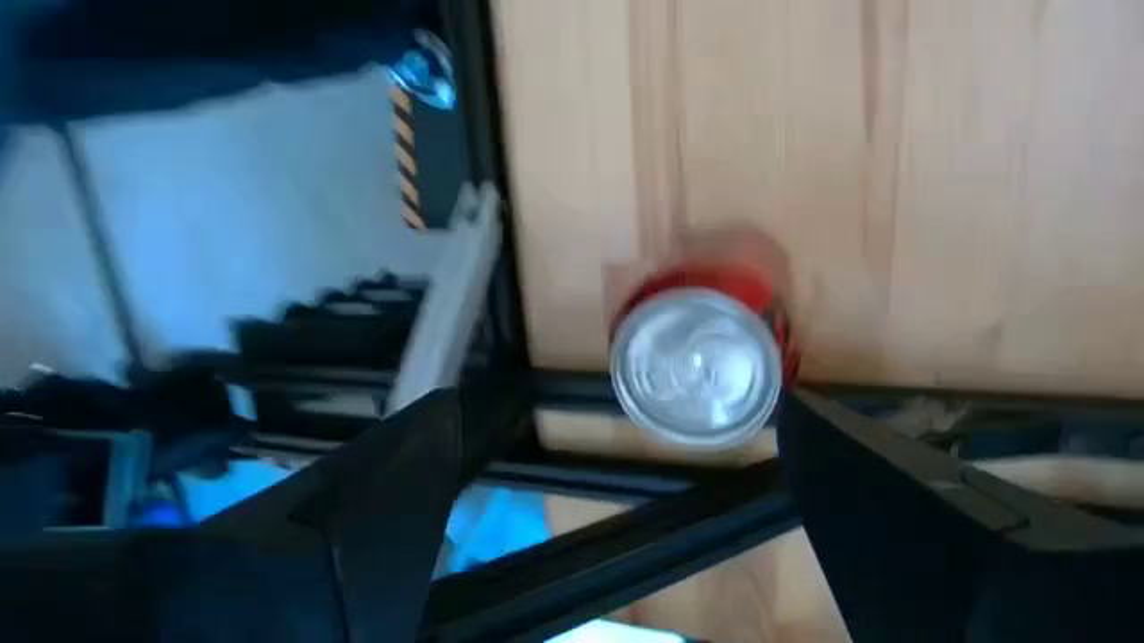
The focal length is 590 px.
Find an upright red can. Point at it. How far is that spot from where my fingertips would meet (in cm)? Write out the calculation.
Where the fingertips would meet: at (629, 422), depth ≈ 10.9 cm
Upright red can: at (698, 365), depth ≈ 18.7 cm
Ahead = object depth - fingertip depth = 18.7 - 10.9 = 7.8 cm
Right of the fingertips ≈ 2.9 cm
Down from the fingertips ≈ -0.5 cm
Total distance = √(ahead² + right² + down²) = √(7.8² + 2.9² + (-0.5)²) = 8.3 cm
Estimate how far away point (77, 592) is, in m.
0.036
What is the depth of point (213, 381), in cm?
41.1
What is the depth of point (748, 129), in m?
0.274
